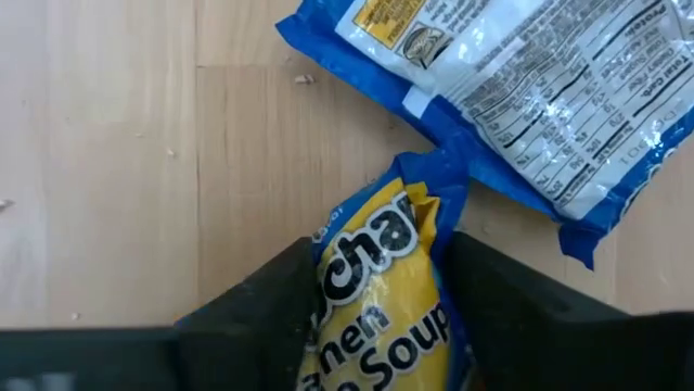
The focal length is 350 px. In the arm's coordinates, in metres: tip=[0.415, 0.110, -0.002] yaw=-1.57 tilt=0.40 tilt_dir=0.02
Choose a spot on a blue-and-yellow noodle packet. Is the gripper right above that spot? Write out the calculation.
Blue-and-yellow noodle packet: pixel (378, 285)
Going straight down, the gripper lands at: (379, 255)
Offset right in the image ≈ -0.002 m
Offset up in the image ≈ -0.005 m
Image right, in the arm's axes = (cos(yaw), sin(yaw)) = (cos(-1.57), sin(-1.57)) = (0.001, -1.000)
Image up, in the arm's axes = (-sin(yaw), cos(yaw)) = (1.000, 0.001)
Move = offset right × image right + offset up × image up = -0.002 × (0.001, -1.000) + (-0.005) × (1.000, 0.001) = (-0.005, 0.002) m
Target = tip + move = (0.415, 0.110) + (-0.005, 0.002) = (0.410, 0.112) m
Length of the move = √((-0.005)² + 0.002²) = 0.005 m
Lined up (within 0.02 m)? 0.005 < 0.02, so yes
